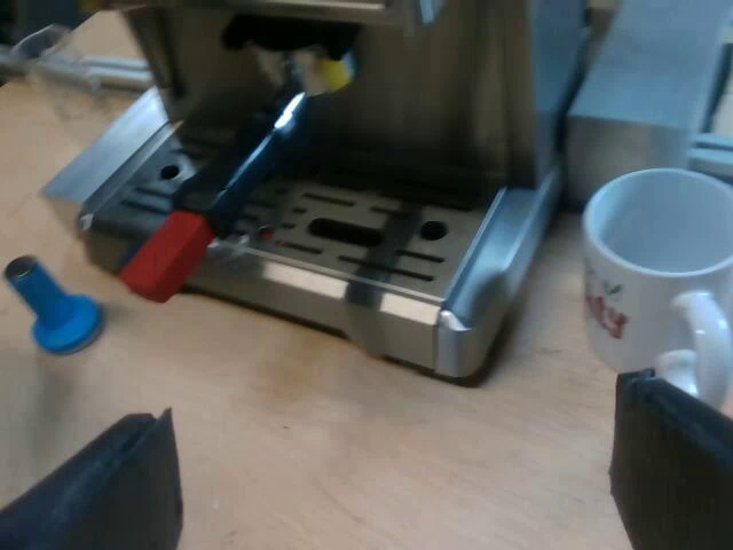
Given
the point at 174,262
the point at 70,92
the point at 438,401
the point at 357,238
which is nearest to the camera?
the point at 174,262

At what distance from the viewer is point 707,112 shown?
0.511 m

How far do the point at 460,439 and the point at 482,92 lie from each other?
208mm

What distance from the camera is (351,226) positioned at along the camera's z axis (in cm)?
46.4

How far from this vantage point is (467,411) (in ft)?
1.376

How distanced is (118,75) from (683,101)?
539 millimetres

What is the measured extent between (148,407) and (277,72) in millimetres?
234

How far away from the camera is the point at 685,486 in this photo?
8.8 cm

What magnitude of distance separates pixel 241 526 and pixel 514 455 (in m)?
0.160

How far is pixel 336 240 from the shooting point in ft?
1.510

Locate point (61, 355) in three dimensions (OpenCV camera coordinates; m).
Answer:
(-0.228, 0.049, 0.510)

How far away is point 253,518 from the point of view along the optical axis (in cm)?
40.0

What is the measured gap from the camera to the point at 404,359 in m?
0.431

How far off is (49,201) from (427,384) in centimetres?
34.4

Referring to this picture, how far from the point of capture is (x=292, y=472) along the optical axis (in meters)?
0.414

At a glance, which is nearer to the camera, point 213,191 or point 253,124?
point 213,191

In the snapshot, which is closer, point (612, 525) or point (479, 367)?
point (612, 525)

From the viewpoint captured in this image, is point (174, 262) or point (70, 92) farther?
point (70, 92)

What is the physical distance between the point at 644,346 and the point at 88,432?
34.9cm

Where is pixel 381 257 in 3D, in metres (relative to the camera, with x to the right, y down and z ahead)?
(0.003, -0.019, 0.438)

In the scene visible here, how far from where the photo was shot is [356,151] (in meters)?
0.511

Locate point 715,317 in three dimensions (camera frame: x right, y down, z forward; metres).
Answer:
(0.161, 0.015, 0.336)

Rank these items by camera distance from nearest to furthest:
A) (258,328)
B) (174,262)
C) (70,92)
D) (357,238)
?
(174,262) < (357,238) < (258,328) < (70,92)
